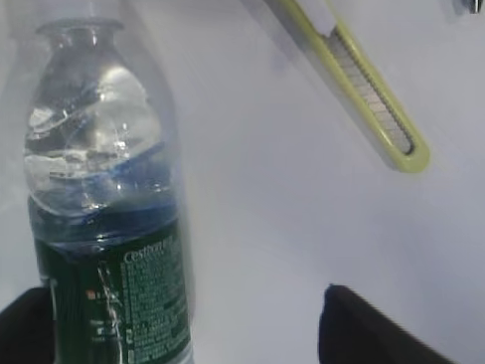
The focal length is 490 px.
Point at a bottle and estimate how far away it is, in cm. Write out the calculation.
Pixel: (100, 171)
Endpoints: (29, 209), (174, 194)
Apparent size = √((174 - 29)² + (209 - 194)²) = 146 px
Actual size ≈ 5.7 cm
Distance from the camera = focal length × actual size / apparent size = 490 × 5.7 / 146 = 19.1 cm
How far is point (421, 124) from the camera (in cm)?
22.7
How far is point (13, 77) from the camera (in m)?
0.222
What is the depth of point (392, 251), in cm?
24.0
